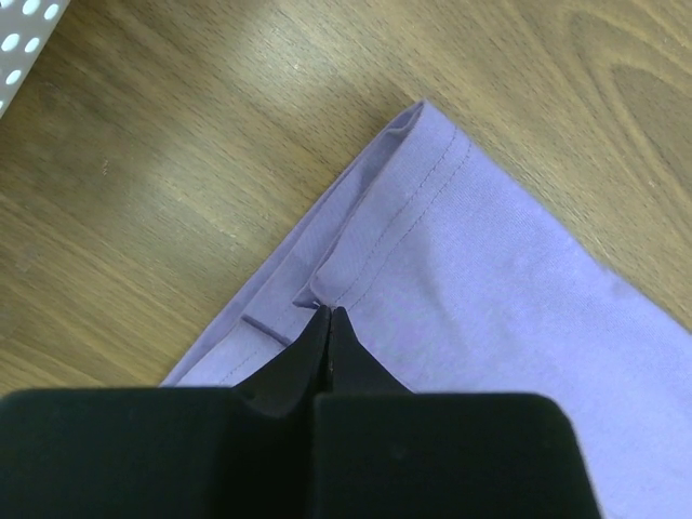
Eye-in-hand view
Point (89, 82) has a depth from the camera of 0.14m.
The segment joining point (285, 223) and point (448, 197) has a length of 0.06m.
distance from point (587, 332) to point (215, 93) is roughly 0.17m
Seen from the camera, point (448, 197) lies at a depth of 0.15m.
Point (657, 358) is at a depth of 0.18m.
